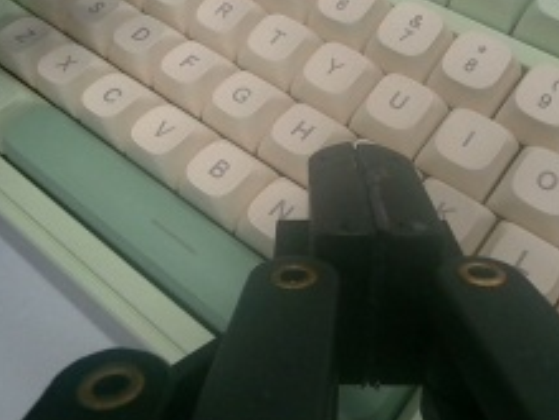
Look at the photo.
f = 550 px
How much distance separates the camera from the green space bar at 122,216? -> 12.7 cm
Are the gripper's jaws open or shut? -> The gripper's jaws are shut.
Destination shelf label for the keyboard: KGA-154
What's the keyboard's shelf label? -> KGA-154
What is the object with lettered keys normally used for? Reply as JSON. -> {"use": "typing text into a computer"}
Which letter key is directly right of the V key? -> The B key
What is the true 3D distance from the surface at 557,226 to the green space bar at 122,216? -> 9.4 cm
